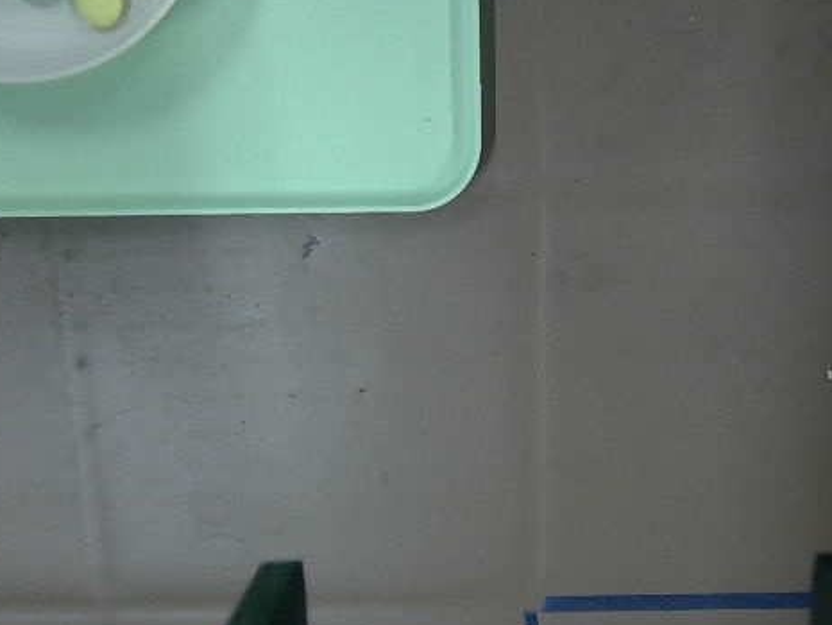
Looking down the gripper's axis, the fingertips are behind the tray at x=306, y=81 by 26 centimeters.
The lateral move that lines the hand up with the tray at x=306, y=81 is 11 centimeters left.
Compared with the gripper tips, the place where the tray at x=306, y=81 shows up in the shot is higher.
